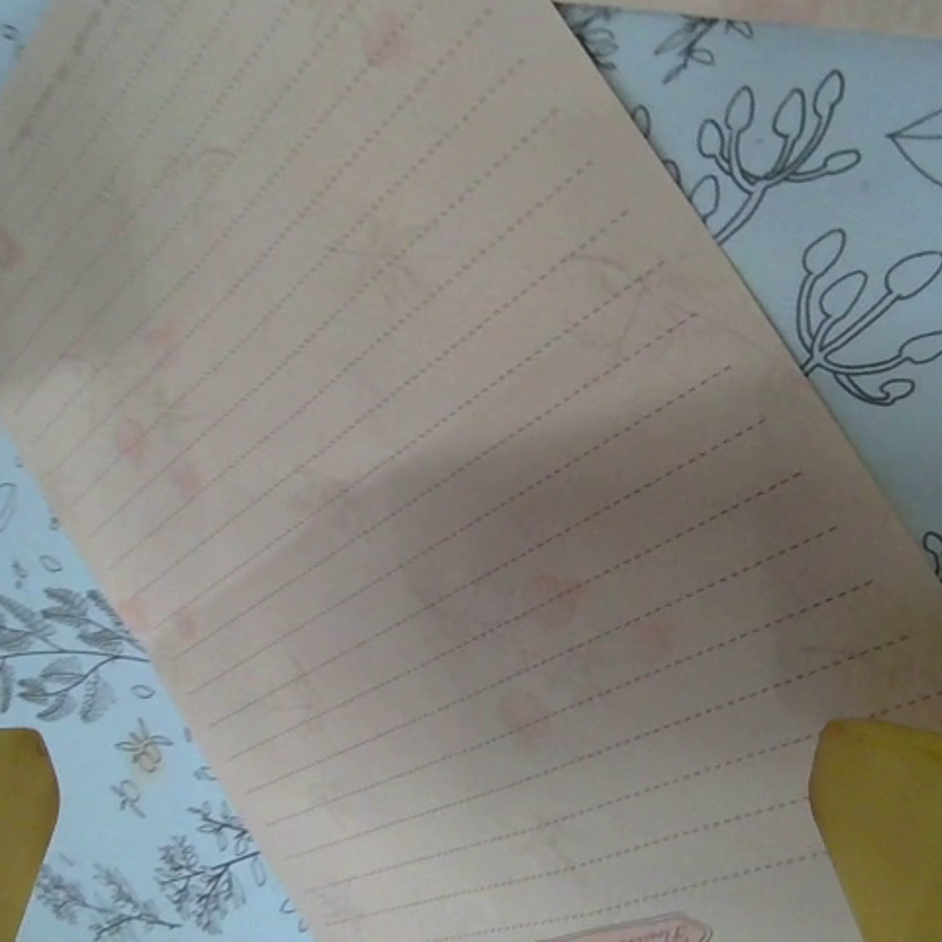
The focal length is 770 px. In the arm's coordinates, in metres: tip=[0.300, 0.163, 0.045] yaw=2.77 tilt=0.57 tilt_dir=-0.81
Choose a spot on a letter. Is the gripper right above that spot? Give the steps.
Letter: at (420, 473)
Going straight down, the gripper lands at: (535, 658)
Offset right in the image ≈ -0.019 m
Offset up in the image ≈ 0.028 m
Image right, in the arm's axes = (cos(yaw), sin(yaw)) = (cos(2.77), sin(2.77)) = (-0.932, 0.363)
Image up, in the arm's axes = (-sin(yaw), cos(yaw)) = (-0.363, -0.932)
Move = offset right · image right + offset up · image up = -0.019 · (-0.932, 0.363) + 0.028 · (-0.363, -0.932) = (0.008, -0.033) m
Goal = tip + move = (0.300, 0.163) + (0.008, -0.033) = (0.308, 0.130) m
Distance to move = √(0.008² + (-0.033)²) = 0.034 m
Lined up (within 0.02 m)? 0.034 ≥ 0.02, so no
